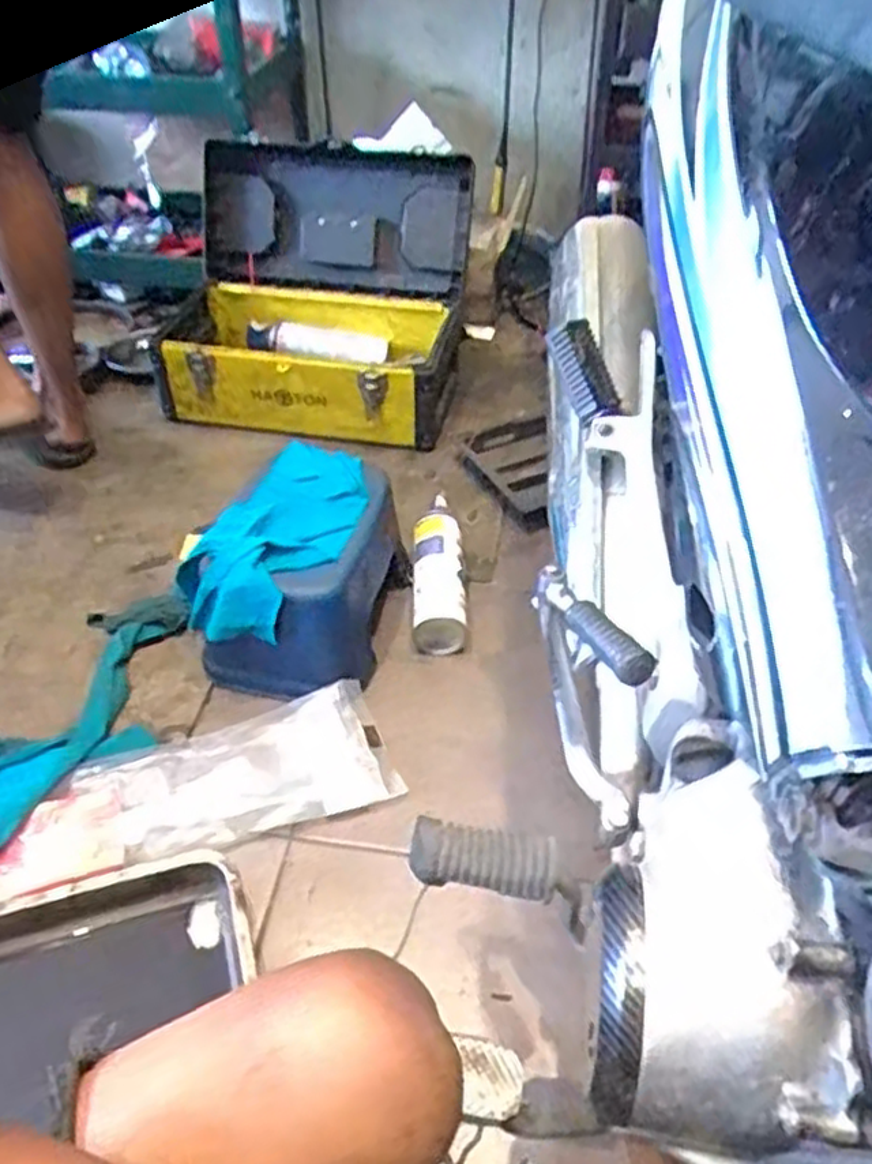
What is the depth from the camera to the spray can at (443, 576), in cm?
115.1
